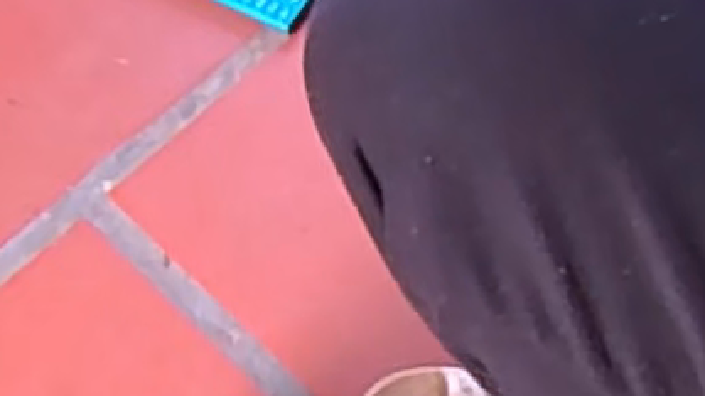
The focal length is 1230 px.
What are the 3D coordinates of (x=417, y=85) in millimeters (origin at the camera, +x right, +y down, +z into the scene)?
(16, -28, 306)

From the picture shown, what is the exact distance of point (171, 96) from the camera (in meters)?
0.788

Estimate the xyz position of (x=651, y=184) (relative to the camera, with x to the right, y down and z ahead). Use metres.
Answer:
(0.077, -0.003, 0.310)

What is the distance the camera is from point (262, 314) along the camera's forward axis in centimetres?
71.6

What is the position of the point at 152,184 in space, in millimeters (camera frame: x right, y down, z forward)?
(-122, -9, 758)

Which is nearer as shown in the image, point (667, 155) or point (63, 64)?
point (667, 155)

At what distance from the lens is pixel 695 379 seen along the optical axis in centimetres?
33.5

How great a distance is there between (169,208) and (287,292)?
0.303 ft

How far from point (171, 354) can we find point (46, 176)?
144 millimetres

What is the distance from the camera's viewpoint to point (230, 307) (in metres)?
0.721

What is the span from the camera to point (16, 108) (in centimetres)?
78.4

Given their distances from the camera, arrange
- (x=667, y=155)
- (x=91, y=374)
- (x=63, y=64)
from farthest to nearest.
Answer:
(x=63, y=64) → (x=91, y=374) → (x=667, y=155)

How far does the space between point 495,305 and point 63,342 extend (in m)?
0.439

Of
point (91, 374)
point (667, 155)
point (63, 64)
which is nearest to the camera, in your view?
point (667, 155)

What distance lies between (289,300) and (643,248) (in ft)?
1.374

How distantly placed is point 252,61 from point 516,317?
487 millimetres

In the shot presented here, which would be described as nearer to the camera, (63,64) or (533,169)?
(533,169)

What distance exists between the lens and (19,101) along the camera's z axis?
78.6 centimetres

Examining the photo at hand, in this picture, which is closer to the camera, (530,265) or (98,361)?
(530,265)

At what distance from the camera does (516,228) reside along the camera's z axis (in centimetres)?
31.9

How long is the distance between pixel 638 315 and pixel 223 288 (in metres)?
0.427

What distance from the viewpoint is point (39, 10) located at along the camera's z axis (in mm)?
820

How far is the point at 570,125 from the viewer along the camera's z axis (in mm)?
306
